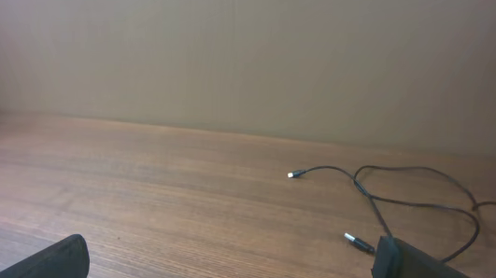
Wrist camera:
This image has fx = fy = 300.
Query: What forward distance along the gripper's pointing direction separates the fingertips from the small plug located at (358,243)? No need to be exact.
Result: Approximately 8 inches.
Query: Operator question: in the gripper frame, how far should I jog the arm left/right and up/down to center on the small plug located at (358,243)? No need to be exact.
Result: It's 6 inches to the right and 7 inches down in the gripper's frame.
